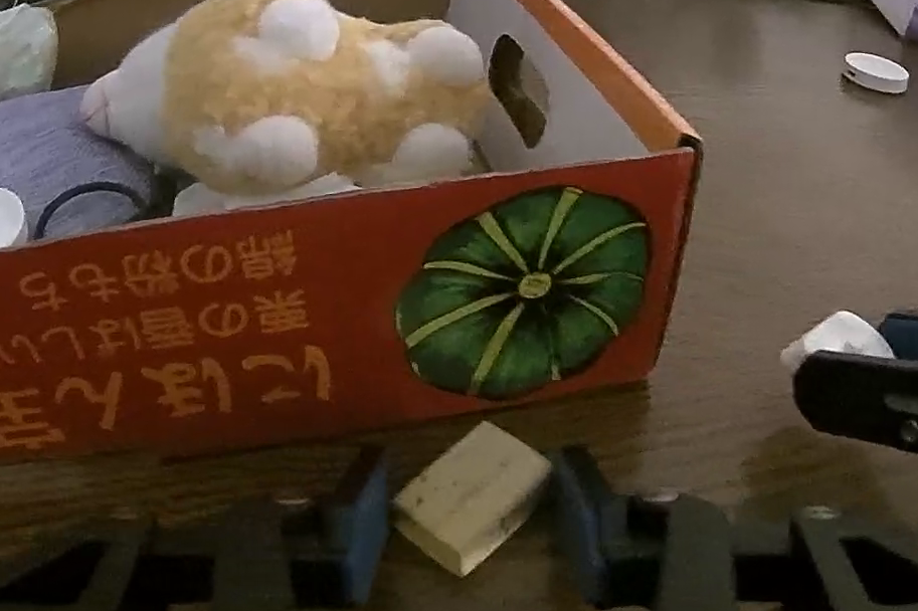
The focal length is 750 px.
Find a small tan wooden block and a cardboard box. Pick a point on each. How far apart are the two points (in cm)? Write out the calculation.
Small tan wooden block: pixel (480, 490), depth ~ 16.0 cm
Cardboard box: pixel (284, 323), depth ~ 15.7 cm
Offset across the image ~ 5.6 cm
Depth offset = 16.0 - 15.7 = 0.3 cm
Distance = sqrt(offset across the image**2 + depth offset**2) = sqrt(5.6**2 + 0.3**2) = 5.6 cm
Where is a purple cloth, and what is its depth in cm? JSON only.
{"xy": [32, 146], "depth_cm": 22.1}
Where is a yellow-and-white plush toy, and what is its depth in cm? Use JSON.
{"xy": [267, 87], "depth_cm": 18.2}
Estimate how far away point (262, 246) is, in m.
0.143
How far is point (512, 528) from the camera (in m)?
0.160
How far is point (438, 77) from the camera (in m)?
0.217
